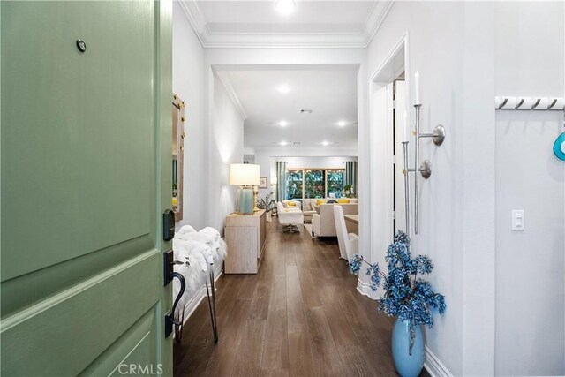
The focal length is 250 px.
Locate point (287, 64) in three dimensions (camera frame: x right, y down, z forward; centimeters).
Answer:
(6, -141, 282)

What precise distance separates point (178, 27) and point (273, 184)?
354 inches

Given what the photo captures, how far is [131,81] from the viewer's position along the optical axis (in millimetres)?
686

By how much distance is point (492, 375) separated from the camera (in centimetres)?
131

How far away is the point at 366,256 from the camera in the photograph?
107 inches

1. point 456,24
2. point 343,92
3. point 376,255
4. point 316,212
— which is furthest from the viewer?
point 316,212

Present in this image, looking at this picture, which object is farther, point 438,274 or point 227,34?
point 227,34

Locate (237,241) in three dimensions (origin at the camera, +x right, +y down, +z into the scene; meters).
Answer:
(-0.62, 0.73, 3.41)

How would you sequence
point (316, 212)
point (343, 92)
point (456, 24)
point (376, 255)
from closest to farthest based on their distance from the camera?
point (456, 24), point (376, 255), point (343, 92), point (316, 212)

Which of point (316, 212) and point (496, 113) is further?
point (316, 212)

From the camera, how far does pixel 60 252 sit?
471mm

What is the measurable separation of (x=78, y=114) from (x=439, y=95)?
174 centimetres

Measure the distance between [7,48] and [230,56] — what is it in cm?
275

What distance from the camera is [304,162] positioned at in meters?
11.9

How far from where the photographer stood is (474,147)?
1310mm

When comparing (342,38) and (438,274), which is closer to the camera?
(438,274)

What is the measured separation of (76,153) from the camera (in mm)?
503

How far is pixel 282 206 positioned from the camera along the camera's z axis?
289 inches

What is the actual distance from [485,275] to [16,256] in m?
1.78

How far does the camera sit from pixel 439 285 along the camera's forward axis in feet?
4.91

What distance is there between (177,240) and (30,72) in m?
1.36

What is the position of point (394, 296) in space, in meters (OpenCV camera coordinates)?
(0.67, 0.65, 1.50)

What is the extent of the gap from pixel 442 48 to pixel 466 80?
0.31 metres
